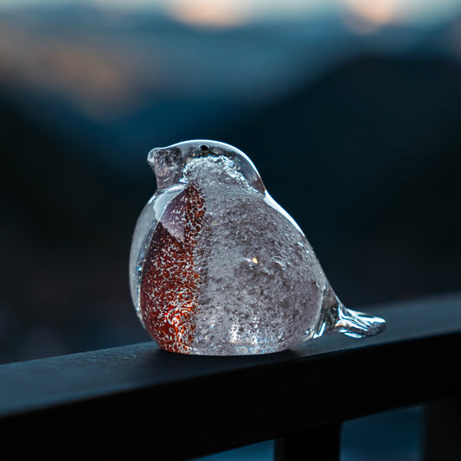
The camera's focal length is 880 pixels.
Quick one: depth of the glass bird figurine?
28.4 cm.

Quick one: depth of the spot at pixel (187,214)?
29.2 cm.

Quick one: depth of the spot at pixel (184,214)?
29.2 cm.

